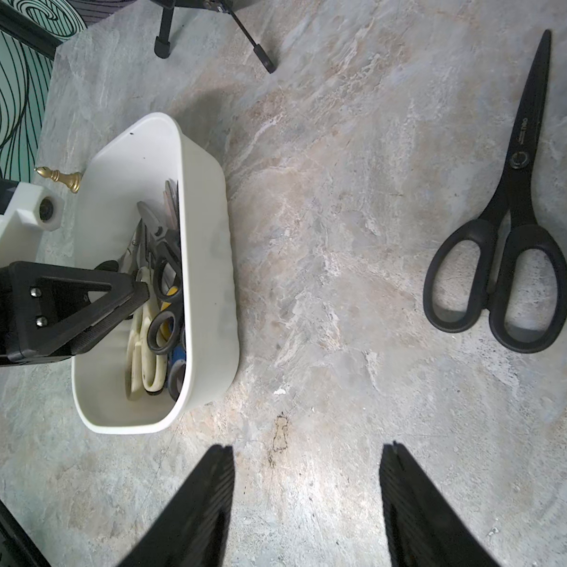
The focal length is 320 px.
1. how far left-right is the white storage box located at x=211, y=246 relative to the hand
Give it in cm. Leave out the unit. Use signs: + is right.
-7.4
2. The white storage box located at x=211, y=246 — how far ahead of the fingertips along the approach axis (cm)? Leave out the unit.
18.0
